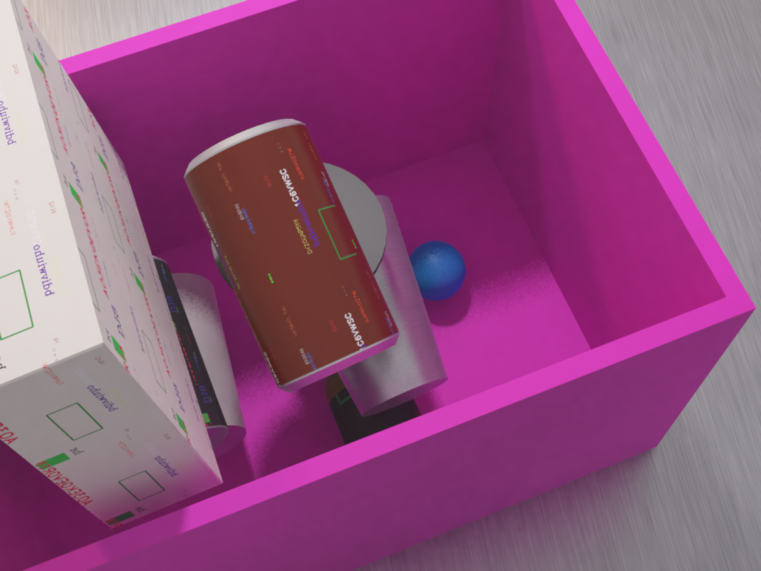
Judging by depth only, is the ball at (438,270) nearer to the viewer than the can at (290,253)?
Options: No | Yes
No
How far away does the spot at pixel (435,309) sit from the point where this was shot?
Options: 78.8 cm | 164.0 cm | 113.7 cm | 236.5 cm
78.8 cm
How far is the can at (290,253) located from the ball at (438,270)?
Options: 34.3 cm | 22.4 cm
22.4 cm
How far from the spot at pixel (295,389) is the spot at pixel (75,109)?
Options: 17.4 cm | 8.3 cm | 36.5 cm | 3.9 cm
17.4 cm
